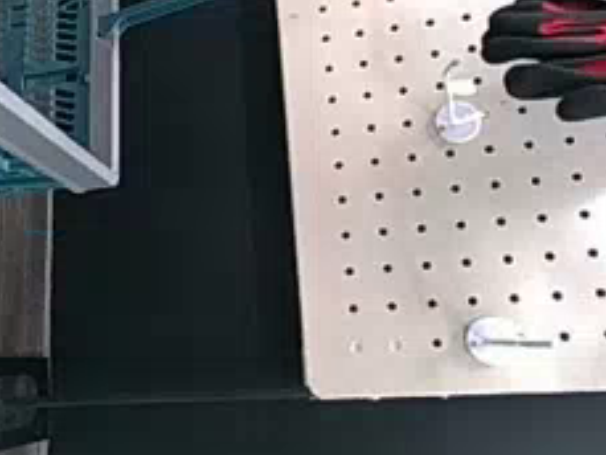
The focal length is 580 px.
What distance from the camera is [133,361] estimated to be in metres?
0.516

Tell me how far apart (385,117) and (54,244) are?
33.8cm

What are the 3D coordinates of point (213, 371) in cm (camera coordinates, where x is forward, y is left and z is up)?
(50.8, 8.1, -12.8)

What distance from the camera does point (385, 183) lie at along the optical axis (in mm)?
479

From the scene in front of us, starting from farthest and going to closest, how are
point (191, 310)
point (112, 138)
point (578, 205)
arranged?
point (191, 310), point (578, 205), point (112, 138)

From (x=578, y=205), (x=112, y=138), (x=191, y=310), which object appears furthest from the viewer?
(x=191, y=310)

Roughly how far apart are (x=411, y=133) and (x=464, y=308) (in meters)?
0.144

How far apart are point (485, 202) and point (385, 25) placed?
6.83 inches

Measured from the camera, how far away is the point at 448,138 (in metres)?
0.480

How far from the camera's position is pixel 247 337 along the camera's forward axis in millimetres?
509

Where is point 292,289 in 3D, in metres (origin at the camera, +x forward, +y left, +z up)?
(0.510, 0.011, -0.054)

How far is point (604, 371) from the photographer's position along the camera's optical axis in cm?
44.4

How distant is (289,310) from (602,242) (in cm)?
24.2

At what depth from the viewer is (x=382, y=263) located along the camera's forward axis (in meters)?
0.467

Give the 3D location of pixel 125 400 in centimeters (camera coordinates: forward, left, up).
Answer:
(50.1, 15.9, -15.5)

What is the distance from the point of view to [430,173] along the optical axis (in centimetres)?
47.7

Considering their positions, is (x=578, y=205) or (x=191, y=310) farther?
(x=191, y=310)

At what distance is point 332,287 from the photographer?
46.7cm

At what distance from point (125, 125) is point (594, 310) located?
0.429 metres

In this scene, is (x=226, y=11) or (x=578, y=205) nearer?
(x=578, y=205)

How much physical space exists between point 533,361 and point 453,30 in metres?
0.269

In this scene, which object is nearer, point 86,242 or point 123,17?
point 123,17

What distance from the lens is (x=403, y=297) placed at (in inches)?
18.14
